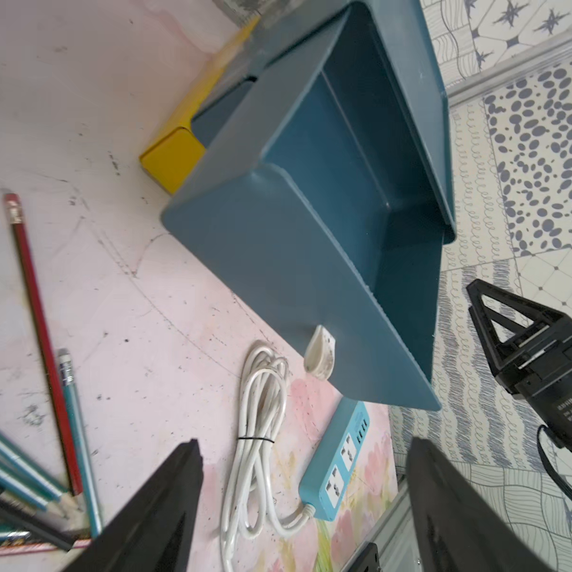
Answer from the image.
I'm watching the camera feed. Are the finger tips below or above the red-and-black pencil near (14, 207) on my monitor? below
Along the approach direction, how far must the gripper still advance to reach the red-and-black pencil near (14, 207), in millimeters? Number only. 147
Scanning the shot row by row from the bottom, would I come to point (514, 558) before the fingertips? yes
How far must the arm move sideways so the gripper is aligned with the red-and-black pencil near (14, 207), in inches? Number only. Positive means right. -7.6
